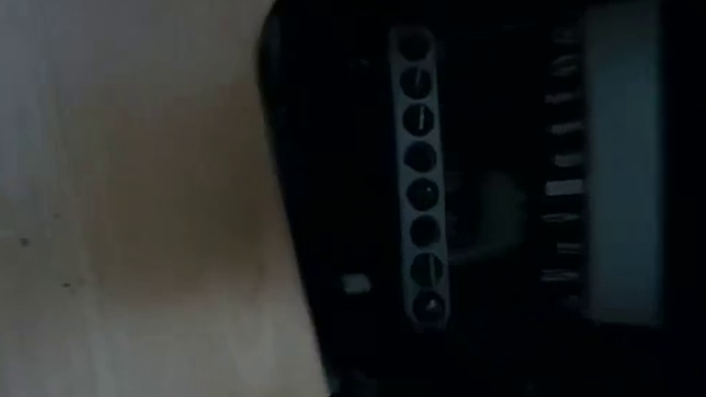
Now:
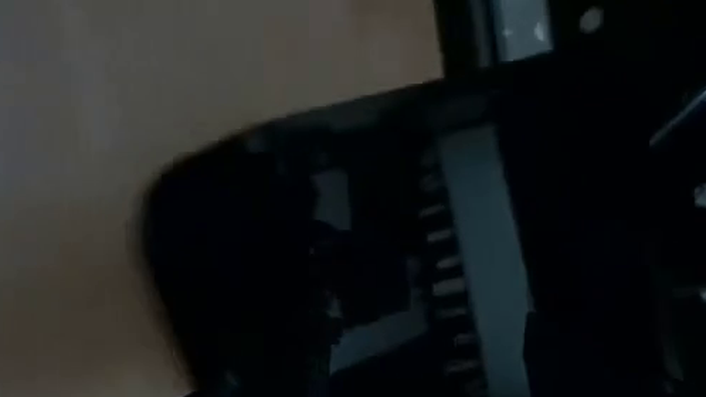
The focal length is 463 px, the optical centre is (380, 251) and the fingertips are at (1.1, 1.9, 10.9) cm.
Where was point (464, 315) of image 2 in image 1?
[575, 222]
